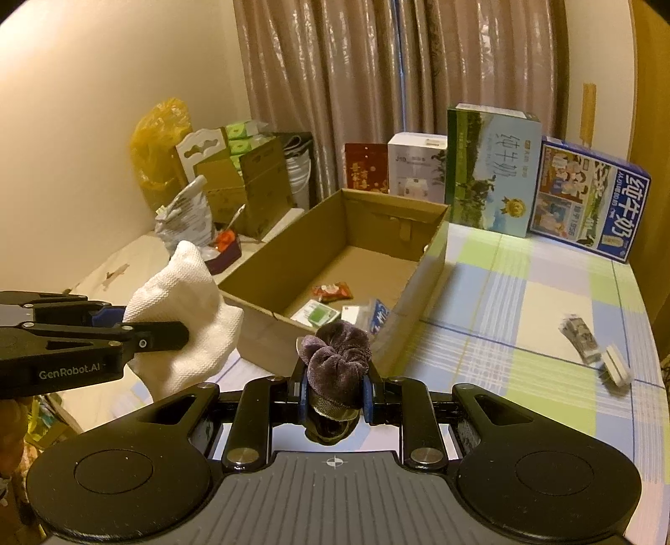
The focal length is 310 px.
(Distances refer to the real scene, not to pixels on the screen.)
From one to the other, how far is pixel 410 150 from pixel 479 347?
446mm

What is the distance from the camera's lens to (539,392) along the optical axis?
343 mm

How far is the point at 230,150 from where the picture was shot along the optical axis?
144.6 cm

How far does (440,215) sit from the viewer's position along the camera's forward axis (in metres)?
0.50

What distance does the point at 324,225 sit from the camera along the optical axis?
1.855 ft

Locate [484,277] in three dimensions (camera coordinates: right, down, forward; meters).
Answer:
(0.278, -0.023, 0.535)

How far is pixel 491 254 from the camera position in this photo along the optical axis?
589 millimetres

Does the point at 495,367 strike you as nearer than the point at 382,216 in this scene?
Yes

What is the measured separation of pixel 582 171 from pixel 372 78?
125.5cm

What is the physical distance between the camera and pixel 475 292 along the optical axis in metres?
0.51

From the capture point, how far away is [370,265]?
596 millimetres

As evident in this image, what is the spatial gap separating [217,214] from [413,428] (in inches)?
55.05

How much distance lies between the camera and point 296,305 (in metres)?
0.53

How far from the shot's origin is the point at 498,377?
375 mm

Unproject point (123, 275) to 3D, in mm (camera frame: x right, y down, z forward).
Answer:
(-981, -67, 1214)

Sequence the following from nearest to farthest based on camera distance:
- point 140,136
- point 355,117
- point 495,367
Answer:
point 495,367
point 140,136
point 355,117

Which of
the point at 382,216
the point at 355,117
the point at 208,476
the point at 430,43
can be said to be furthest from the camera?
the point at 355,117

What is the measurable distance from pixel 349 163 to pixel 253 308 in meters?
0.52

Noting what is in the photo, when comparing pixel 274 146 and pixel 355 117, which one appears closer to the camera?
pixel 274 146

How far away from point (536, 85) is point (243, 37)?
66.51 inches

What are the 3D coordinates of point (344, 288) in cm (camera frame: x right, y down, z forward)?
(1.6, -0.2, 54.0)

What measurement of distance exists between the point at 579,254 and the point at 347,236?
1.780 ft
